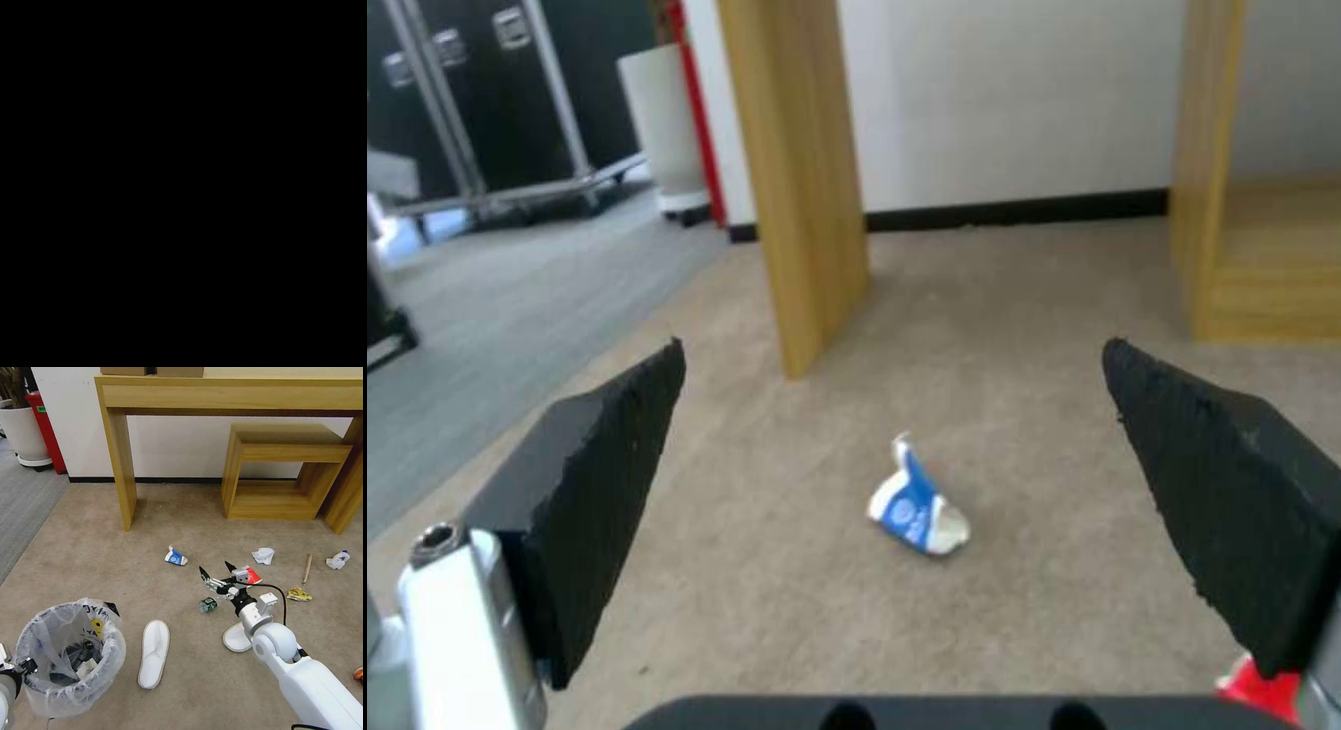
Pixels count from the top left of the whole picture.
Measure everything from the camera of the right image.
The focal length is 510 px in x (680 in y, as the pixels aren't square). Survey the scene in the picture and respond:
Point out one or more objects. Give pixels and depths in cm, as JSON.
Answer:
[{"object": "blue-white carton", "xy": [916, 502], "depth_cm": 60.4}]

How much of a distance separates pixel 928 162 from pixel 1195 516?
1.32m

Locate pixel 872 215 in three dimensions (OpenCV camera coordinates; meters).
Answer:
(0.054, -0.320, 1.437)

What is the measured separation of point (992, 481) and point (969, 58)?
2.894 ft

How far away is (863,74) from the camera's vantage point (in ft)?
4.36

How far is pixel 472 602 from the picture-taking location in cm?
6.3

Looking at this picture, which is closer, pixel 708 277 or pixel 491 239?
pixel 708 277

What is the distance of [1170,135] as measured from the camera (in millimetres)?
1112

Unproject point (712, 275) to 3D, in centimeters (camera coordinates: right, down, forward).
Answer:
(-40.4, -19.3, 146.1)

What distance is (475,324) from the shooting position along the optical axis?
5.139 ft

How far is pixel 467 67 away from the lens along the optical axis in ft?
7.24

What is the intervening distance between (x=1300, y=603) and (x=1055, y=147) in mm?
1280

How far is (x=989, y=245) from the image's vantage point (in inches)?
48.61

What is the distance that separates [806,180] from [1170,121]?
0.81 m

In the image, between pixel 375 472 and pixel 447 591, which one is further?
pixel 375 472

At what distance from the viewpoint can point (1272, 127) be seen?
1037mm

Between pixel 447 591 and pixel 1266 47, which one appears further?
pixel 1266 47

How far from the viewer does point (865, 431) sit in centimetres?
78.9
